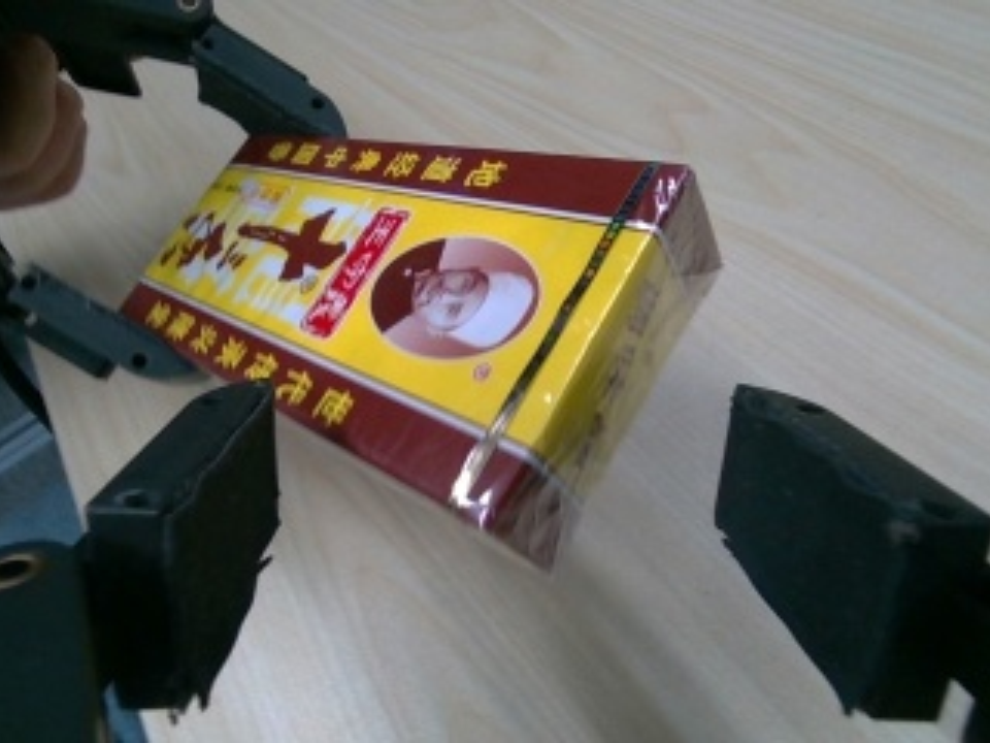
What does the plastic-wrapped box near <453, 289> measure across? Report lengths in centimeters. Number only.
5.5
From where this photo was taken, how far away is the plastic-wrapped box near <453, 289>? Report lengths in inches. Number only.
4.1
